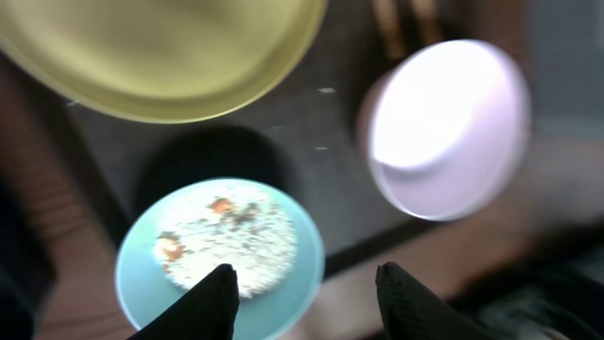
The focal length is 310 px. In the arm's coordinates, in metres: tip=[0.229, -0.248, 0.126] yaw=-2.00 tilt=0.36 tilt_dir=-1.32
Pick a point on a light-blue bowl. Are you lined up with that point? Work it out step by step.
Light-blue bowl: pixel (269, 313)
Where the gripper would land: (251, 175)
Offset right in the image ≈ 0.006 m
Offset up in the image ≈ -0.095 m
Image right, in the arm's axes = (cos(yaw), sin(yaw)) = (cos(-2.00), sin(-2.00)) = (-0.416, -0.909)
Image up, in the arm's axes = (-sin(yaw), cos(yaw)) = (0.909, -0.416)
Move = offset right × image right + offset up × image up = 0.006 × (-0.416, -0.909) + (-0.095) × (0.909, -0.416) = (-0.089, 0.034) m
New position = tip + move = (0.229, -0.248) + (-0.089, 0.034) = (0.140, -0.214) m
Length of the move = √((-0.089)² + 0.034²) = 0.095 m
Lined up (within 0.02 m)? 0.095 ≥ 0.02, so no
